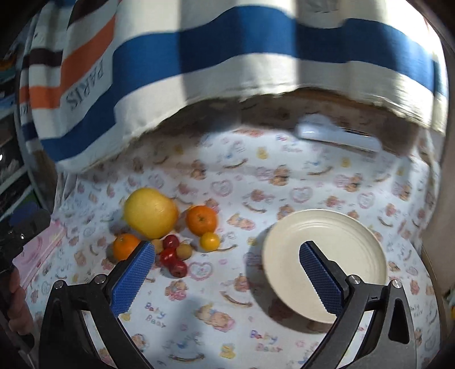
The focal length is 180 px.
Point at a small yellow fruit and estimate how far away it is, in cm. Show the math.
Position in the image: (210, 241)
Edge pixels: (199, 241), (220, 241)
Size in the image = 220 − 199 = 21 px
Actual size ≈ 3.0 cm
Depth = focal length × actual size ÷ size in the image = 180 × 3.0 ÷ 21 = 25.7 cm
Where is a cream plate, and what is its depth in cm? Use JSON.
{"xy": [338, 241], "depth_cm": 23.1}
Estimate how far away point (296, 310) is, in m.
0.14
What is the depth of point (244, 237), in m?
0.27
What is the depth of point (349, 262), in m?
0.20
